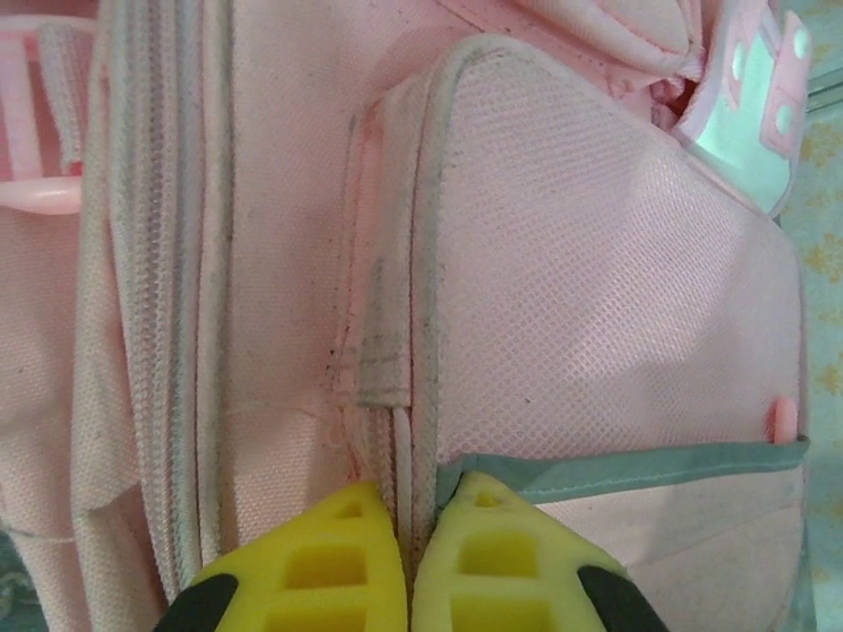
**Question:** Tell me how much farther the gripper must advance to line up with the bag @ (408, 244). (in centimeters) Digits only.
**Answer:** 1.7

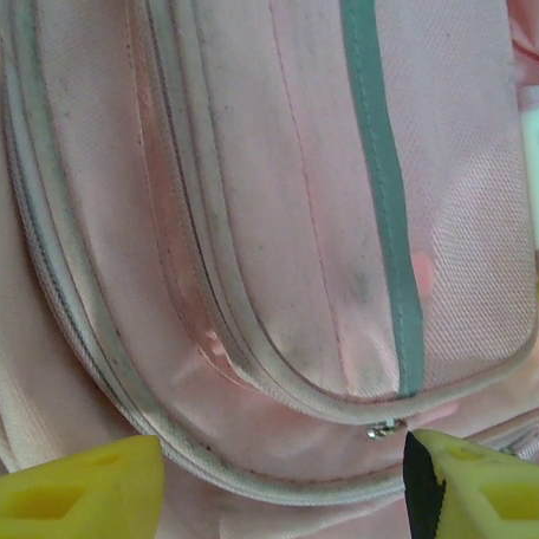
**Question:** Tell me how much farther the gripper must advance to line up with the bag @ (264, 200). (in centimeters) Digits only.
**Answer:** 3.4

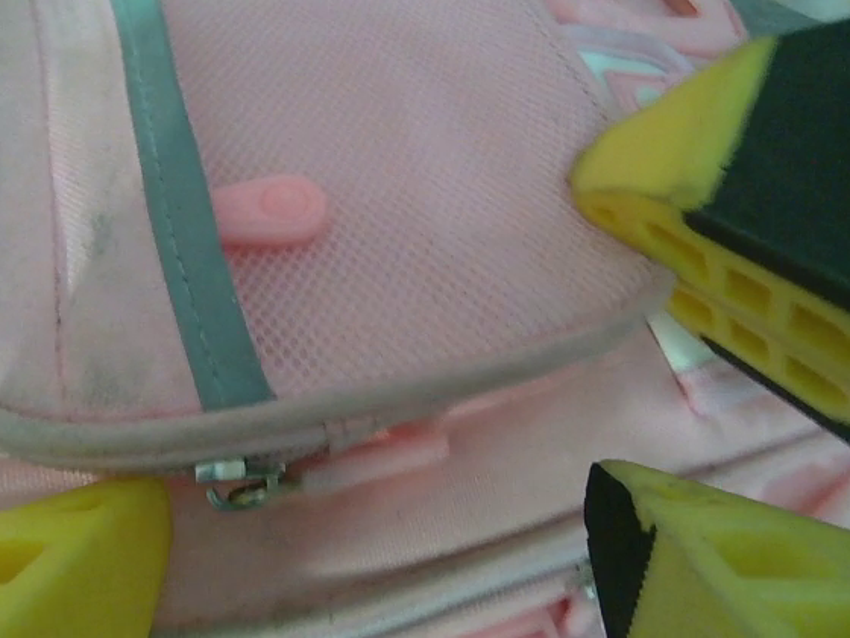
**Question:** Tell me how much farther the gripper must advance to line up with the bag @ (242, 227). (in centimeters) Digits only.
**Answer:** 1.8

